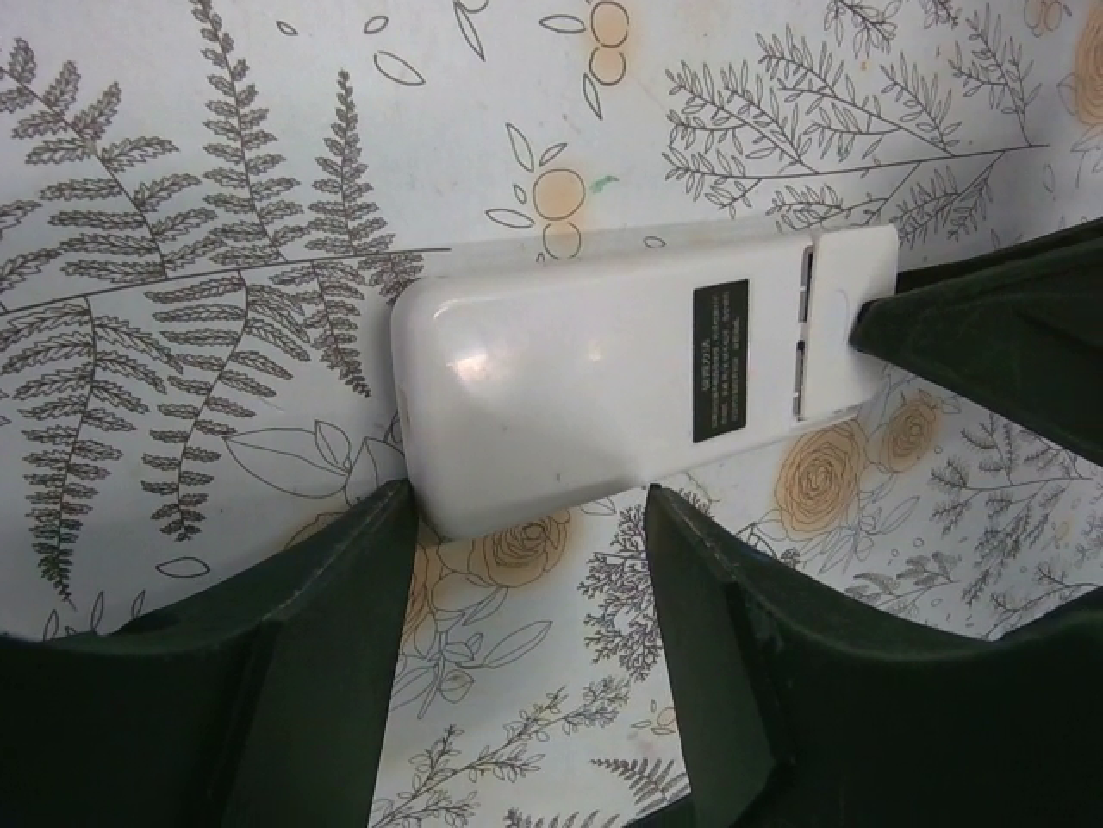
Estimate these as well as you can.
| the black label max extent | 0.035 meters |
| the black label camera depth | 0.153 meters |
